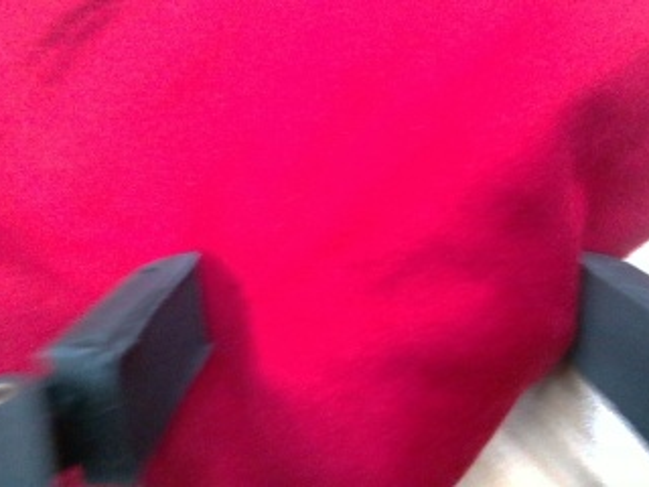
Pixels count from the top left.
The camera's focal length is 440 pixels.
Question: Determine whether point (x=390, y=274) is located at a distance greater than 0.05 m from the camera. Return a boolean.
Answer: True

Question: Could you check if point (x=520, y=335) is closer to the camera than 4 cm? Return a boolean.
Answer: False

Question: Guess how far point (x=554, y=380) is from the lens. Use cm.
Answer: Point (x=554, y=380) sits about 9.6 cm away.

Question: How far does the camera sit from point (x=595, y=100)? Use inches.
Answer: Its depth is about 2.9 in.

